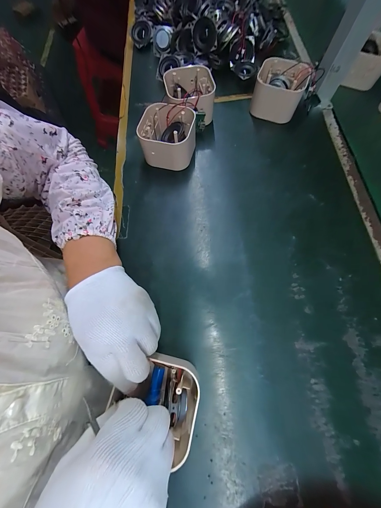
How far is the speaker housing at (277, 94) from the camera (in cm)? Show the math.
Opposite edges: (288, 59), (271, 122)
Actual size ≈ 12.7 cm
Apparent size = √((288 − 271)² + (122 − 59)²) = 65 px
Focal length ≈ 210 px
Depth = focal length × actual size / apparent size = 210 × 12.7 / 65 = 41.0 cm
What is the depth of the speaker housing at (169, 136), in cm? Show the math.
Opposite edges: (165, 103), (165, 169)
Actual size ≈ 12.0 cm
Apparent size = 169 − 103 = 66 px
Depth = focal length × actual size / apparent size = 210 × 12.0 / 66 = 38.2 cm
